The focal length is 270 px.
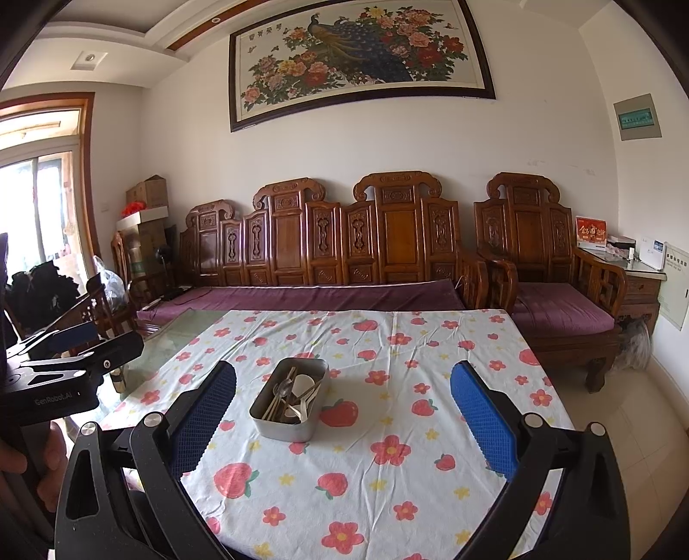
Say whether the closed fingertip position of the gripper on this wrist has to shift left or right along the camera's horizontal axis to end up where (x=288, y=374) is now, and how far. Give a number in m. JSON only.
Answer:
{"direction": "left", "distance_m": 0.134}

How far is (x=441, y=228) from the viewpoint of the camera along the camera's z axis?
1.416 meters

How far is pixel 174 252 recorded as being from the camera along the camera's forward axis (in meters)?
1.952

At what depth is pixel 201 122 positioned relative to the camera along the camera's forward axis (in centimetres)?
159.8

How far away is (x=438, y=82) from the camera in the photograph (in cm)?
116.0

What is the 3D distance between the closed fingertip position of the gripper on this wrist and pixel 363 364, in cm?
54.7

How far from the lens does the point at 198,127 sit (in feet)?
5.314

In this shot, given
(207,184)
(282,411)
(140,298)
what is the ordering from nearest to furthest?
(282,411)
(140,298)
(207,184)

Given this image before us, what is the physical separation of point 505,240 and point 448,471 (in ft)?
4.544

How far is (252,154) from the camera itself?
5.295 ft

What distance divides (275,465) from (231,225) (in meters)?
1.742

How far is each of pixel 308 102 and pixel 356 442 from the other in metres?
1.790

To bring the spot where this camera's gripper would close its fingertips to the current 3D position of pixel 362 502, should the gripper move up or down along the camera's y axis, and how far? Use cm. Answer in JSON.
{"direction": "down", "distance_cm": 28.2}

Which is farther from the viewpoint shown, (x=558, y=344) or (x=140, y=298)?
(x=140, y=298)

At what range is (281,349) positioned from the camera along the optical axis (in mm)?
759

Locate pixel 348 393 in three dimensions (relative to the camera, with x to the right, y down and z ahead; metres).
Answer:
(0.011, 0.228, 0.558)

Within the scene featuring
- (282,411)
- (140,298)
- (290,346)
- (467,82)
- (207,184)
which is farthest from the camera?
(207,184)

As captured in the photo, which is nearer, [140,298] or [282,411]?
[282,411]

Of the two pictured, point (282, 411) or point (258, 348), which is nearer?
point (282, 411)

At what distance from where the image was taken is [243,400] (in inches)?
21.74

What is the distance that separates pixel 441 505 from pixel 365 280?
1348 mm

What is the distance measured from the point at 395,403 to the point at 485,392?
18.44 inches

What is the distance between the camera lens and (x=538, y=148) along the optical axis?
113.9 cm

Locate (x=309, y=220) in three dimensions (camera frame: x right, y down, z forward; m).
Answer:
(-0.211, -0.437, 1.613)

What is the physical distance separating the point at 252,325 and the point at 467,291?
94.7 centimetres

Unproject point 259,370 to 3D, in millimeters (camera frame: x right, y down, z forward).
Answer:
(-222, 213, 663)

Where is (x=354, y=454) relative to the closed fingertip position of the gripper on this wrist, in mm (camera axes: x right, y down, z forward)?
(18, 248, 270)
